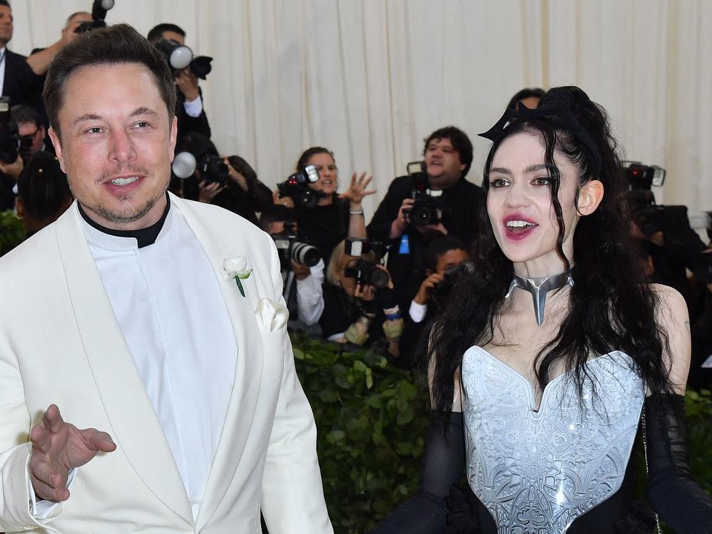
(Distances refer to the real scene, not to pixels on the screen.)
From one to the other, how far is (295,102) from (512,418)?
7.07m

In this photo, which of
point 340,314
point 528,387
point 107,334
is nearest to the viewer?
point 107,334

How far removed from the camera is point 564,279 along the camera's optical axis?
7.96 ft

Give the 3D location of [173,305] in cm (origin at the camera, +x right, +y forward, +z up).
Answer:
(-38, 210, -8)

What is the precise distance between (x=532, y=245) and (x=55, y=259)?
1.05 m

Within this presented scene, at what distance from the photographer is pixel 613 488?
2298 mm

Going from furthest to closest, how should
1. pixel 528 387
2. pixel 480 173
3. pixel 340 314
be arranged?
pixel 480 173, pixel 340 314, pixel 528 387

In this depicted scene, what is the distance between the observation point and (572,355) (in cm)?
233

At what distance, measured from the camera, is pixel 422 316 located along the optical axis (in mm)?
4807

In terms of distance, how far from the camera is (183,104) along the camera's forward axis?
595 cm

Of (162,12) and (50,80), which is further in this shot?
(162,12)

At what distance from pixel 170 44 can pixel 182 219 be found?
3.22 m

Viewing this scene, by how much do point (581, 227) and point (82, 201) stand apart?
1.19m

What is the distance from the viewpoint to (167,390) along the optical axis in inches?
79.3

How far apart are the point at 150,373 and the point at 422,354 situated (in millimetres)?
878

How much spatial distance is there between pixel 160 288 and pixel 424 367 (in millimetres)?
845

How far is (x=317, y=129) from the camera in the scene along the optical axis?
9050mm

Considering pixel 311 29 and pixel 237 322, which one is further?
pixel 311 29

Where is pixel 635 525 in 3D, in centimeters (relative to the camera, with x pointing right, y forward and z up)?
(61, 223, -56)

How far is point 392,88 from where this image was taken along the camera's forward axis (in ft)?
29.1

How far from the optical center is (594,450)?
229 cm

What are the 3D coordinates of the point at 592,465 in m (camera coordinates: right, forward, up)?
(0.53, 2.29, -0.44)
